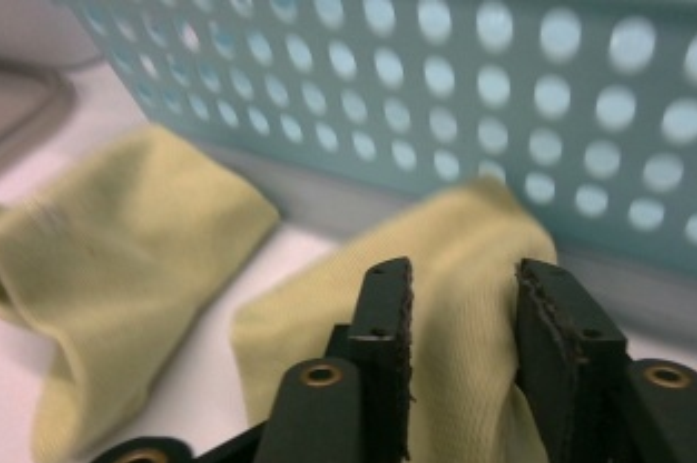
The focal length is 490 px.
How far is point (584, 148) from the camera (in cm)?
12.4
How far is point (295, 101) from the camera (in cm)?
15.9
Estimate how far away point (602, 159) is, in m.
0.125
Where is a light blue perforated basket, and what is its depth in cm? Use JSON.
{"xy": [678, 123], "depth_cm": 10.8}
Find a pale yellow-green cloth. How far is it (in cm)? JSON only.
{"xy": [99, 261], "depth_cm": 13.4}
